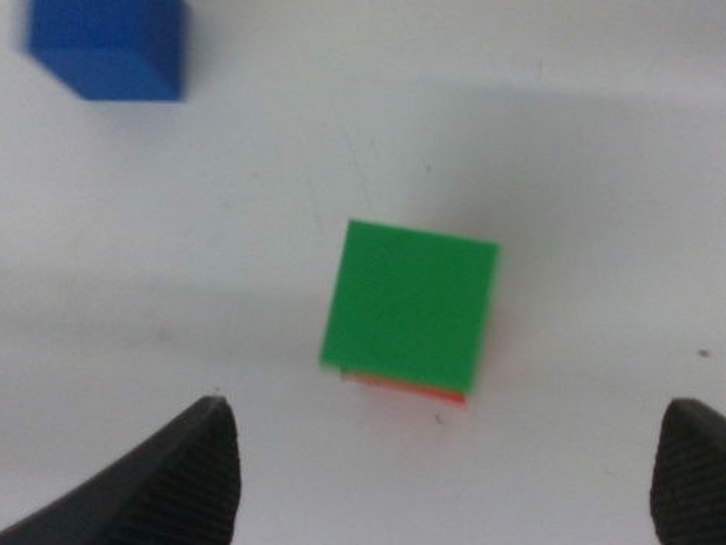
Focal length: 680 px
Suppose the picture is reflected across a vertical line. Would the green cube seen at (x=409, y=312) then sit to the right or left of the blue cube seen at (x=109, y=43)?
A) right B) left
B)
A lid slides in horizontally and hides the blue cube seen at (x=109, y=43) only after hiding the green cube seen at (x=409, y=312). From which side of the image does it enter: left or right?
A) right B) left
A)
